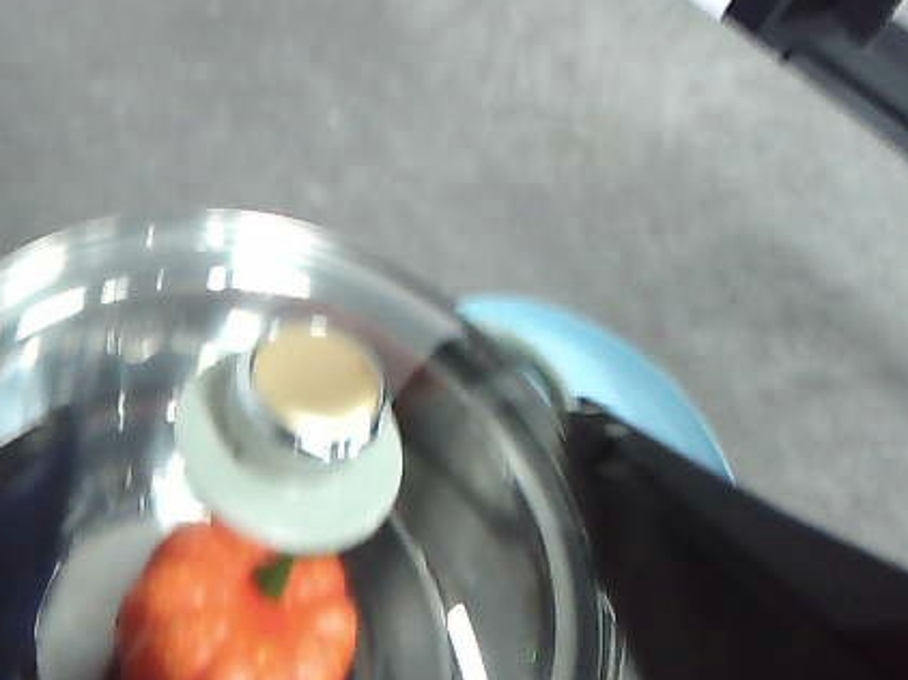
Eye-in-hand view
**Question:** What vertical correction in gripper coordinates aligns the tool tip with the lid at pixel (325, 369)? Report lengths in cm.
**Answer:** 6.2 down

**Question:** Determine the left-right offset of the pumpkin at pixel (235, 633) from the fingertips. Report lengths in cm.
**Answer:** 2.8 left

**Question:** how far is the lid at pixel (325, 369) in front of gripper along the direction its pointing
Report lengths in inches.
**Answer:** 5.2

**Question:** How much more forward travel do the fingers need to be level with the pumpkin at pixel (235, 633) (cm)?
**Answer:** 12.8

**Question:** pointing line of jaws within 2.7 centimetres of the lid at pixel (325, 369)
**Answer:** no

